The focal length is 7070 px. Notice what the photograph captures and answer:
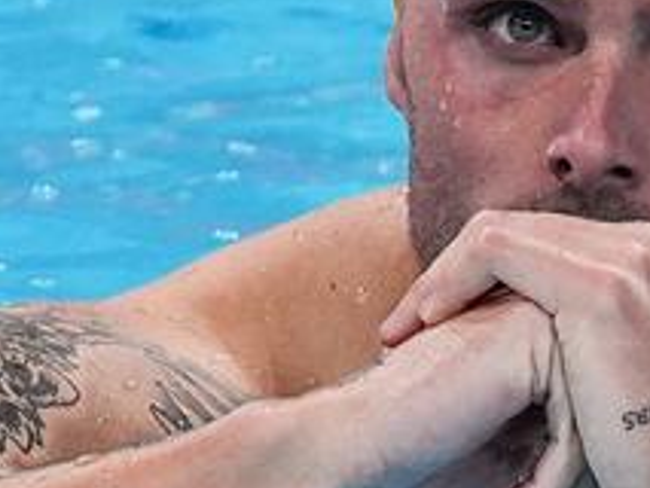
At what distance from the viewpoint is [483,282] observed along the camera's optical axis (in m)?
7.48

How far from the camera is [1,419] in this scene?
8.44 meters

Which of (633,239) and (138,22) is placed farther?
(138,22)

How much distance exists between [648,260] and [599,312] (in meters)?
0.16

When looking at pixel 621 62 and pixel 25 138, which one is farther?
pixel 25 138

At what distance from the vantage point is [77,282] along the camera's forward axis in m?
14.4

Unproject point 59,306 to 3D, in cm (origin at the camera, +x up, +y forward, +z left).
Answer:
(-8, 914, 34)

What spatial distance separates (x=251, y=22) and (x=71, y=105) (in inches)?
44.6

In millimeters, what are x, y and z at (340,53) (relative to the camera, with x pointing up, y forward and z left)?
(457, 16960, -37)

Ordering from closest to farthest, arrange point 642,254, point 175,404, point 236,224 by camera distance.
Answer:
1. point 642,254
2. point 175,404
3. point 236,224

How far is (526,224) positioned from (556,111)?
0.68m

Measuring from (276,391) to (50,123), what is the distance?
6919 millimetres

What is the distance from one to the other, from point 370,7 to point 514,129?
938cm

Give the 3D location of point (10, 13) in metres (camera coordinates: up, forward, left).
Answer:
(0.57, 17.63, 0.78)

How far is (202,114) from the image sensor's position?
16189 mm

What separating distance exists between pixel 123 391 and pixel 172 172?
6.69m

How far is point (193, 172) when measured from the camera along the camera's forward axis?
1545 cm

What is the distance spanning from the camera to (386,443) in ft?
23.9

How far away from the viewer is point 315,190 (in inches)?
599

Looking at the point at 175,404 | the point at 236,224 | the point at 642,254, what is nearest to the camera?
the point at 642,254

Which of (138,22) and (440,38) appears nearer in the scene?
(440,38)

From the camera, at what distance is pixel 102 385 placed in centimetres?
876

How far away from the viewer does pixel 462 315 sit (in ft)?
24.5
